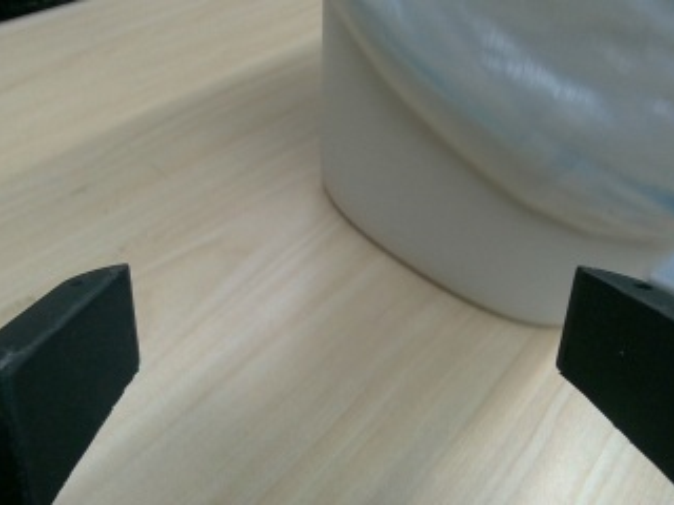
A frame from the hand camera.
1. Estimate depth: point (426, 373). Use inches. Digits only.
8.1
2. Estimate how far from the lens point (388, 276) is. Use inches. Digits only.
9.5
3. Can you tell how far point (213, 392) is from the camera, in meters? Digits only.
0.193
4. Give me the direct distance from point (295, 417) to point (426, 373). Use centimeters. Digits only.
6.1
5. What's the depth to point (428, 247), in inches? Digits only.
8.6
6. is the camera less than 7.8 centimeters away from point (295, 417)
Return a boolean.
False
